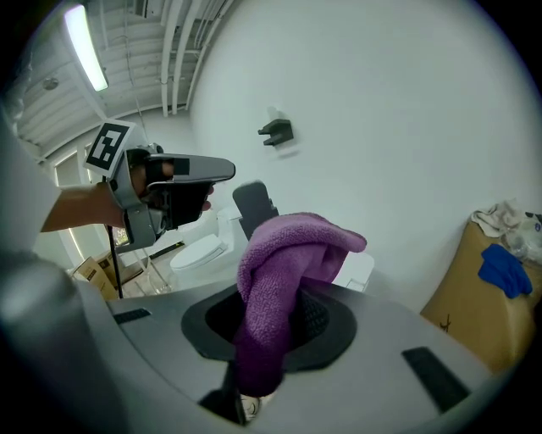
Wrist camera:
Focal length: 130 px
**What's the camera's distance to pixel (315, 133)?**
0.49 metres

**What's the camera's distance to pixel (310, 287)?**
0.08 metres

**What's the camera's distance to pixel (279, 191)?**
0.81 metres

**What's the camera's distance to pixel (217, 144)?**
1.27 metres

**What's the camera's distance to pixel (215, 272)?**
0.88 metres

